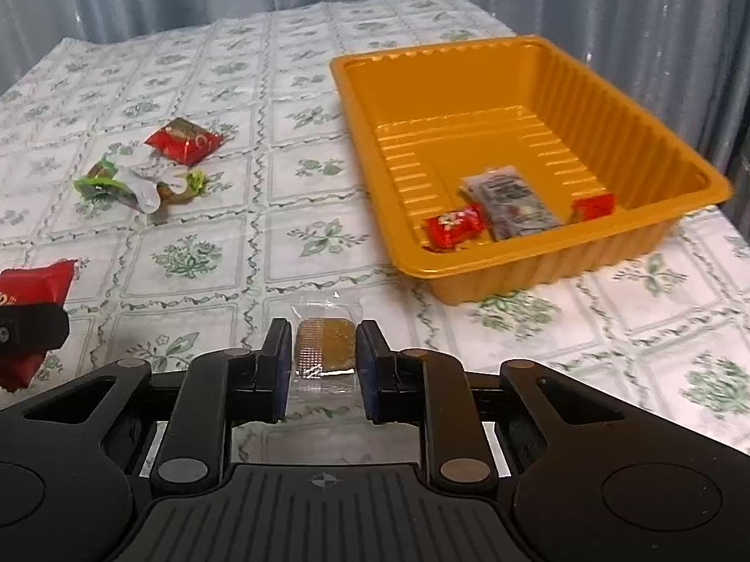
1. For the red snack packet at pixel <183, 141> and the small red packet at pixel <18, 286> to be equally far from the camera by moving only the red snack packet at pixel <183, 141>, should the red snack packet at pixel <183, 141> go toward the camera or away from the camera?
toward the camera
2. If you scatter-plot the objects' pixel coordinates on matplotlib's default y-up axes without inverting them, which of the red snack packet at pixel <183, 141> or the small red packet at pixel <18, 286> is plotted lower?
the red snack packet
3. If the red snack packet at pixel <183, 141> and the orange tray at pixel <437, 114> were each laid flat in a case, which would need the shorter case, the orange tray at pixel <437, 114> or the red snack packet at pixel <183, 141>?
the red snack packet
4. If this photo were rotated 180 degrees, which would then sit nearer the top edge, the small red packet at pixel <18, 286> or the red snack packet at pixel <183, 141>?
the small red packet
5. Would the red snack packet at pixel <183, 141> be left of centre in a horizontally flipped copy of this image?
no
6. A gripper starting at the camera moves straight at a fixed speed. Which of the small red packet at pixel <18, 286> or the red snack packet at pixel <183, 141> takes more time to reach?
the red snack packet
